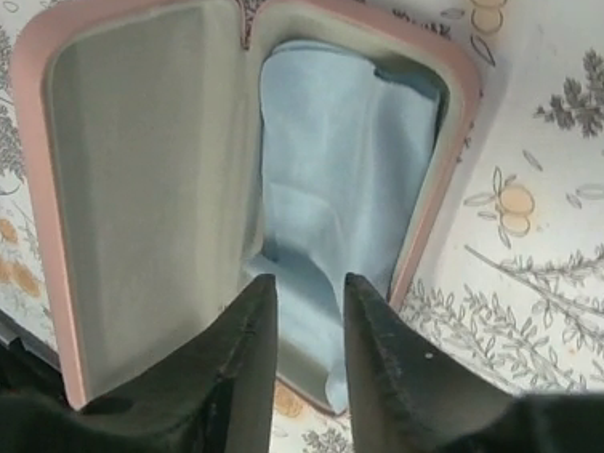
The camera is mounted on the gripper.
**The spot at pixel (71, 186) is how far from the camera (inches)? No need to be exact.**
About 7 inches.

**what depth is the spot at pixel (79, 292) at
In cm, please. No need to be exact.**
That's 19 centimetres.

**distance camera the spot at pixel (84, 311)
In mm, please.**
It's roughly 202 millimetres from the lens.

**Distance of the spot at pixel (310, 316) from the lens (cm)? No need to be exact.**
Roughly 24 centimetres.

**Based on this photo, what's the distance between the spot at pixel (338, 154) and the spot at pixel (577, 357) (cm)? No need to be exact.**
I get 10 centimetres.

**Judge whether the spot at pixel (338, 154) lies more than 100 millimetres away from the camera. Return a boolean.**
true

